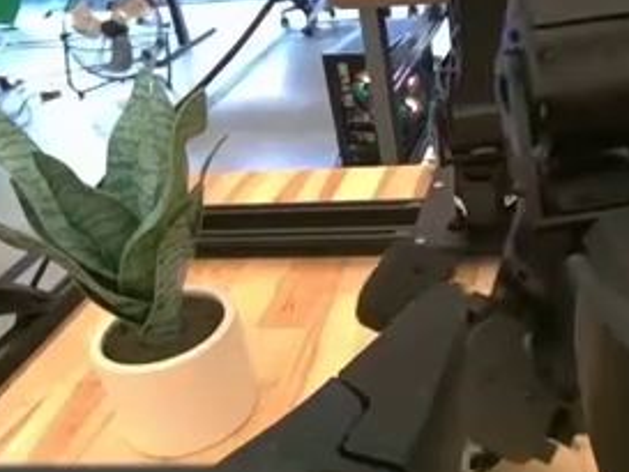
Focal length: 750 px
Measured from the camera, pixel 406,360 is 3.1 inches away.
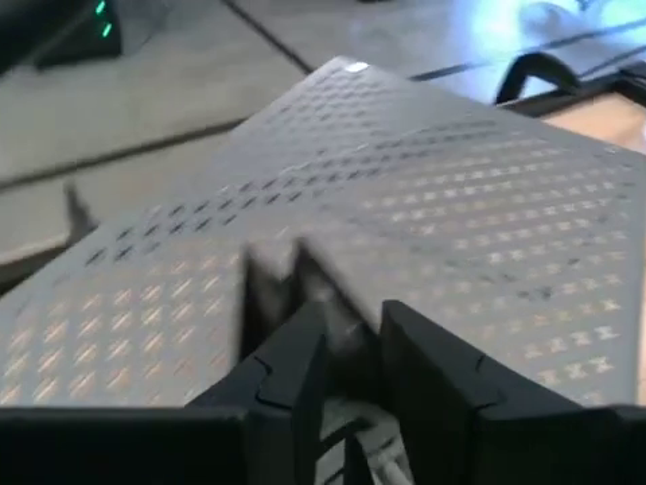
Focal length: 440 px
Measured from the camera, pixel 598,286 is 7.4 inches away.
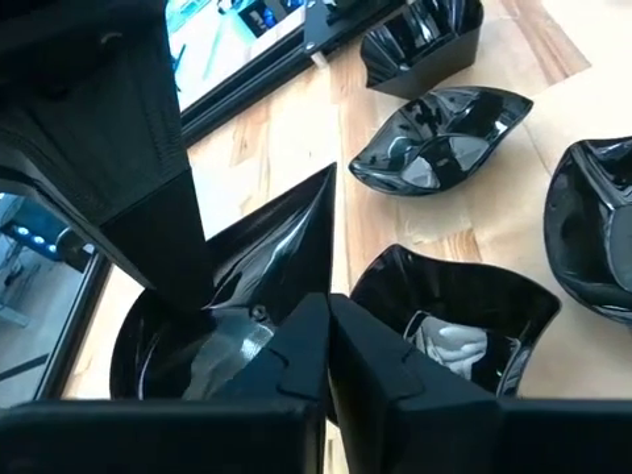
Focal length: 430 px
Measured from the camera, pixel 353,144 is 13.7 inches away.
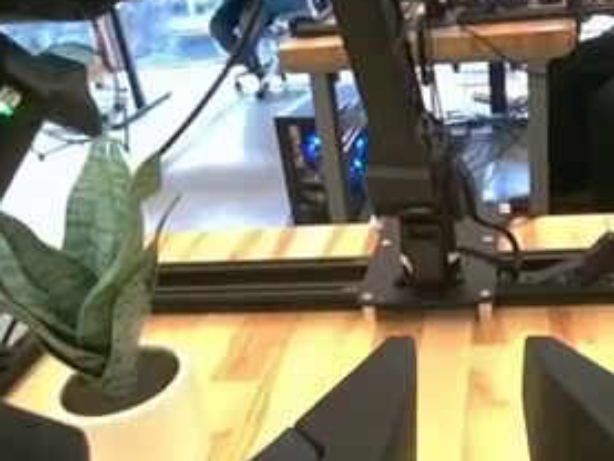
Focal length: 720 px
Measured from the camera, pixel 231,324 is 27.8 inches away.
